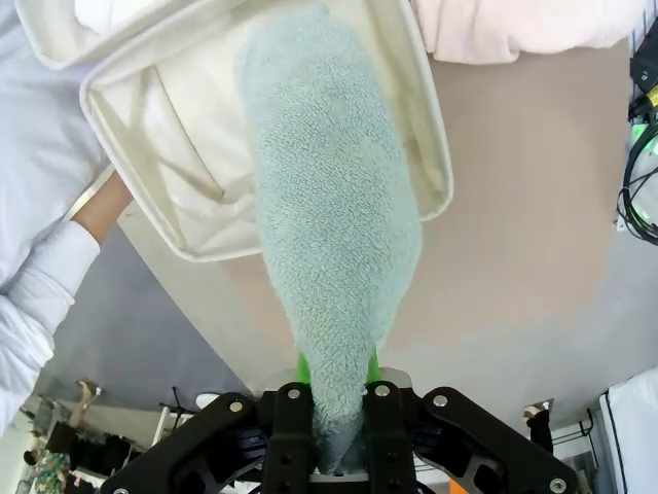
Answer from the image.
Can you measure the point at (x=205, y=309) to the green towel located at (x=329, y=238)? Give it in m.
~2.075 meters
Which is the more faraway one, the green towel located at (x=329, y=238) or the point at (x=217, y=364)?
the point at (x=217, y=364)
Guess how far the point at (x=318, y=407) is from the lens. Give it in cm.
~10.7 centimeters
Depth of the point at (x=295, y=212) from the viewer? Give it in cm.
~13.6 centimeters
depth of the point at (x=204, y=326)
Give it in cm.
~216.4 centimeters
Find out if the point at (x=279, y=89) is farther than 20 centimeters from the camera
no
